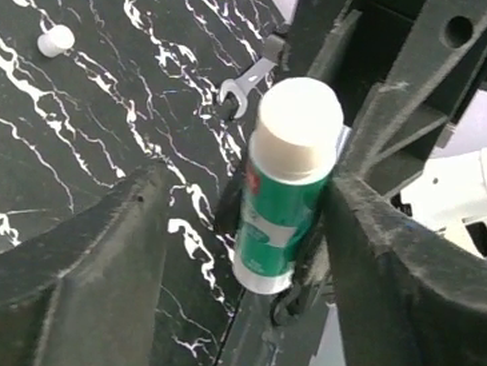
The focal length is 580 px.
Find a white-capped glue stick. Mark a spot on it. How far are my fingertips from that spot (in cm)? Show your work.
Where the fingertips would meet: at (243, 169), depth ≈ 14.9 cm
White-capped glue stick: at (292, 144), depth ≈ 12.0 cm
Ahead = object depth - fingertip depth = 12.0 - 14.9 = -2.9 cm
Right of the fingertips ≈ 1.1 cm
Down from the fingertips ≈ -0.8 cm
Distance = sqrt(ahead^2 + right^2 + down^2) = sqrt((-2.9)^2 + 1.1^2 + (-0.8)^2) = 3.2 cm
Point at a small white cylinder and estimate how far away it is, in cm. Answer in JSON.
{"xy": [56, 40], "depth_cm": 45.5}
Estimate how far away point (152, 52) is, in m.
0.567
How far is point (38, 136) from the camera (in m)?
0.435
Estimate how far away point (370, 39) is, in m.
0.190
